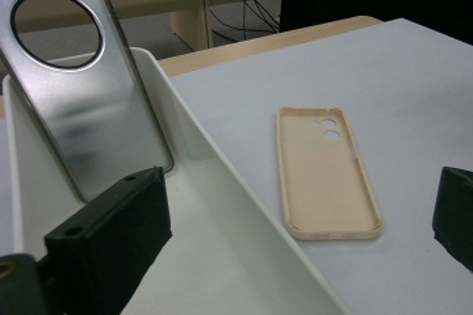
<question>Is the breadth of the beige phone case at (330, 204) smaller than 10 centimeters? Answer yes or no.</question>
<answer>yes</answer>
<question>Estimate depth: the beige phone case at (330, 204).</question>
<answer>about 25 centimeters</answer>
